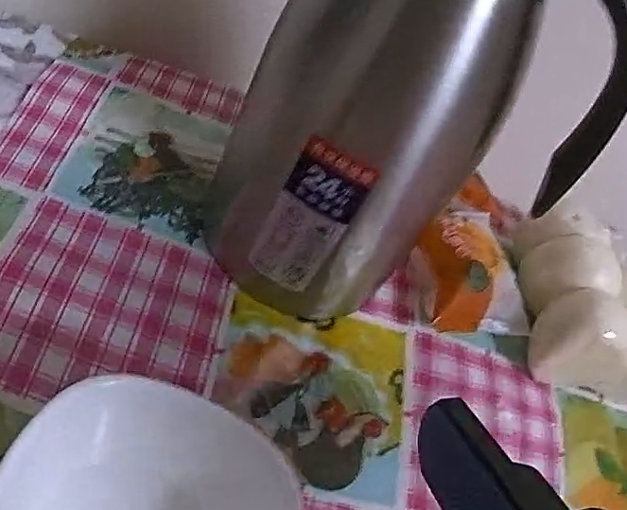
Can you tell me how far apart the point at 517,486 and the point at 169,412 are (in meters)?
0.156

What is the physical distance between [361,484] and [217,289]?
13.7 cm

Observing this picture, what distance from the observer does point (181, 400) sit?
0.212 m

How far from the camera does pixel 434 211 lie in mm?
301

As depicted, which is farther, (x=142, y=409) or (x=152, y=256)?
(x=152, y=256)

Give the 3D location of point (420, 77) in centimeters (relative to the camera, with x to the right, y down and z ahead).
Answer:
(4.7, -7.4, 23.5)

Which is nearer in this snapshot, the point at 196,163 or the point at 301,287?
the point at 301,287

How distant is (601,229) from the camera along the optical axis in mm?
415

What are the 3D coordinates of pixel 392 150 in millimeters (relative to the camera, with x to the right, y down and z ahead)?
(36, -45, 255)

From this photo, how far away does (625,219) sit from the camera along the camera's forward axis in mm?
539

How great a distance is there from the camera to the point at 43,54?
38.9cm

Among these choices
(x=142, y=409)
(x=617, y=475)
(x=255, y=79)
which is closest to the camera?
(x=142, y=409)

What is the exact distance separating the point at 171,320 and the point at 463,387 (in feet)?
0.618

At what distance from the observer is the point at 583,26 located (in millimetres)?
408

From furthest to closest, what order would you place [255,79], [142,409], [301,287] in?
1. [301,287]
2. [255,79]
3. [142,409]

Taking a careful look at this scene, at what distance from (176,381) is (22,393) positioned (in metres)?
0.077

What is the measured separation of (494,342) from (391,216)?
16.4 cm

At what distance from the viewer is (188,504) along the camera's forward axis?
0.792 feet

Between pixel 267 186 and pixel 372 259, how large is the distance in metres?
0.070

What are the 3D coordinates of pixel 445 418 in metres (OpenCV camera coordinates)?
(0.027, 0.031, 0.109)

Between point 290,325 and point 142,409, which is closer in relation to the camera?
point 142,409

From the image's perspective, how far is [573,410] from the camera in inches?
15.29

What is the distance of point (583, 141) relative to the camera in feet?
0.855
